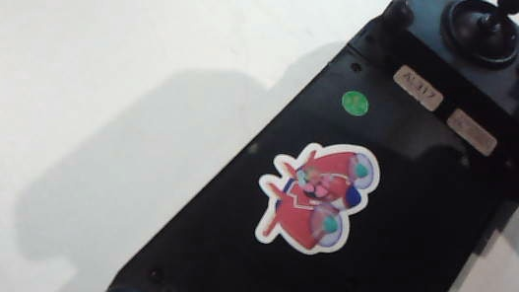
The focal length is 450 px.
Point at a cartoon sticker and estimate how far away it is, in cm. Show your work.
Location: (323, 186)
Edges: (267, 194), (366, 202)
Size in the image = sqrt((366 - 267)**2 + (202 - 194)**2) = 99 px
True size ~ 3.4 cm
Distance from the camera = focal length * true size / size in the image = 450 * 3.4 / 99 = 15.5 cm
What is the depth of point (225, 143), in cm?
16.8
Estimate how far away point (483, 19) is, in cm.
16.8
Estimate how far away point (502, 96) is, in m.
0.16
